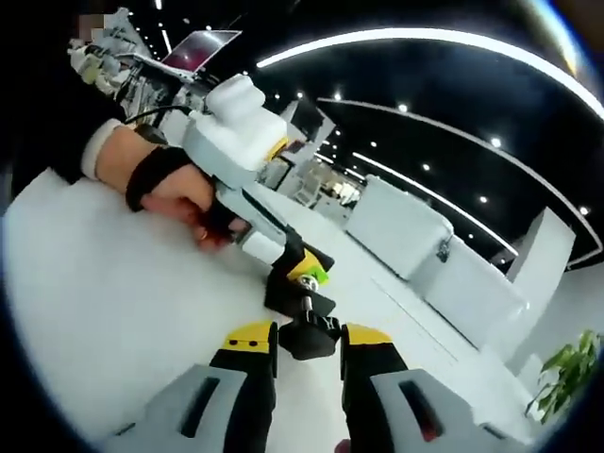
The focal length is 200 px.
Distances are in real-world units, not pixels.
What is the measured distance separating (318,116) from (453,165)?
118.44 inches

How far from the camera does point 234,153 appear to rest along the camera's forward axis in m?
0.12

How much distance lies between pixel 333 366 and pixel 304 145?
2008 mm

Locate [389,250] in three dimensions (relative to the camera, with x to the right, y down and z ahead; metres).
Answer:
(0.304, 0.089, 0.724)

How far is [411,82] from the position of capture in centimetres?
204.0

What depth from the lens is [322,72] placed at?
3.00 m

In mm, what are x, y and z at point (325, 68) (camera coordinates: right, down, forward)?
(271, -2983, 2845)

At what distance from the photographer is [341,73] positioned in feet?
9.12

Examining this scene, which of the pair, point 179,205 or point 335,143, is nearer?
point 179,205

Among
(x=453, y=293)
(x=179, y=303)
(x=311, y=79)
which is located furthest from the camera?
(x=311, y=79)

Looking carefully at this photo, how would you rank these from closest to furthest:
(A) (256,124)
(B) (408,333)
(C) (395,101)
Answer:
(A) (256,124)
(B) (408,333)
(C) (395,101)

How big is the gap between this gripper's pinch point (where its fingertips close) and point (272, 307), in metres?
0.05

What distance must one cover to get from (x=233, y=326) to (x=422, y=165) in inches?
191.13

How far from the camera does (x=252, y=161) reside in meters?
0.13

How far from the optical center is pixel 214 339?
9.4 centimetres

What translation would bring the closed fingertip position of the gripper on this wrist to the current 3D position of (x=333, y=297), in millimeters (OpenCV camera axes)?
(18, 33, 112)

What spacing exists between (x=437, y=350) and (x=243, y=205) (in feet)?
1.25

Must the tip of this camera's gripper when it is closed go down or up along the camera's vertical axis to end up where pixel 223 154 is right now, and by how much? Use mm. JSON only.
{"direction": "up", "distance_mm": 106}

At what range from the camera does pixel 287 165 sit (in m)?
2.01

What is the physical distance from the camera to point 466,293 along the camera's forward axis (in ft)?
1.57

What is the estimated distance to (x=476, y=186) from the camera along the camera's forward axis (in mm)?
2962

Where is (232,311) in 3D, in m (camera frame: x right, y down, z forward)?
(-0.055, 0.059, 0.123)

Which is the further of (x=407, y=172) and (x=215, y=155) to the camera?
(x=407, y=172)

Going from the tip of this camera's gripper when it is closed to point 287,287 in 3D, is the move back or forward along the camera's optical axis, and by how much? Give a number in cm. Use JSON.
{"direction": "forward", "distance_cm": 3.0}

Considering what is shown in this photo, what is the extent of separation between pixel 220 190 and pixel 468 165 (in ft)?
13.54

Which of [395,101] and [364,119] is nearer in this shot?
[395,101]

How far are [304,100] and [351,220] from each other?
145.3cm
